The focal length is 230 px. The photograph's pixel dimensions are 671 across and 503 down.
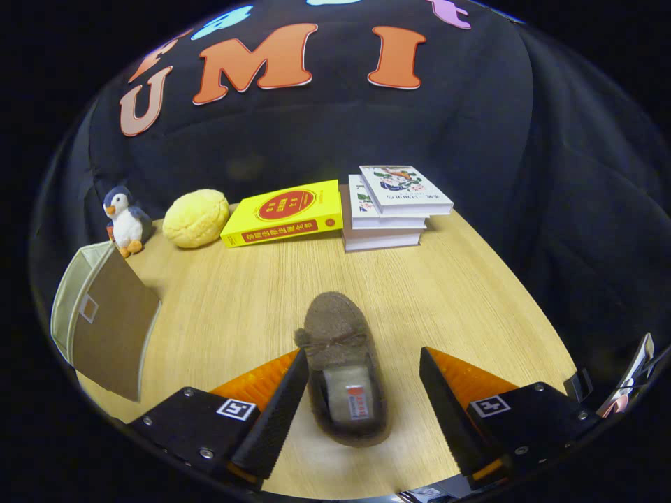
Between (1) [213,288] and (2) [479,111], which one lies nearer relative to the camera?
(1) [213,288]

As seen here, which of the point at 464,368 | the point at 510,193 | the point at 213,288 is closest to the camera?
the point at 464,368

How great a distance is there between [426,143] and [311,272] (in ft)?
1.983

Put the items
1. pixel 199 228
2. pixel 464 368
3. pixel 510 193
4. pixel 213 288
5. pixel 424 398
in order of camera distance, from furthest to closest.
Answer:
pixel 510 193
pixel 199 228
pixel 213 288
pixel 424 398
pixel 464 368

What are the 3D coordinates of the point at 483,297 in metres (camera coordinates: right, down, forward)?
(0.252, 0.091, 0.328)

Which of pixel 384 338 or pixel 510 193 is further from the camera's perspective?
pixel 510 193

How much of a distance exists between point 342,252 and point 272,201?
234mm

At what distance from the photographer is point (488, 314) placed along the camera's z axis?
298mm

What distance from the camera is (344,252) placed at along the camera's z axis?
18.13 inches

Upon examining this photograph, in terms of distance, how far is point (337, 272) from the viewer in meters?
0.415

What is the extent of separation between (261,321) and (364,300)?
168 millimetres

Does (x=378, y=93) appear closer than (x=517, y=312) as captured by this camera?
No

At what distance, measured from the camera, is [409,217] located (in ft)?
1.444

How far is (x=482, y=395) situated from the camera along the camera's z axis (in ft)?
0.219

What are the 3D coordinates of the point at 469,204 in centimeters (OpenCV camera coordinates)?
(50.7, -21.6, 75.7)

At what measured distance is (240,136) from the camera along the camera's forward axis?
57.7 centimetres

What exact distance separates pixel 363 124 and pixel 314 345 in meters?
0.670

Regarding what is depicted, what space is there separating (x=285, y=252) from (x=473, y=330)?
38.4 centimetres

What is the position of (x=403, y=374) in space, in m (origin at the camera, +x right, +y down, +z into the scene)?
(0.081, 0.177, 0.240)

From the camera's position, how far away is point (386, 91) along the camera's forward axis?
1.675ft

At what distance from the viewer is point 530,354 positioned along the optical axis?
0.707ft

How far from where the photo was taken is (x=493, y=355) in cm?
23.5

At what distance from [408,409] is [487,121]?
2.999ft
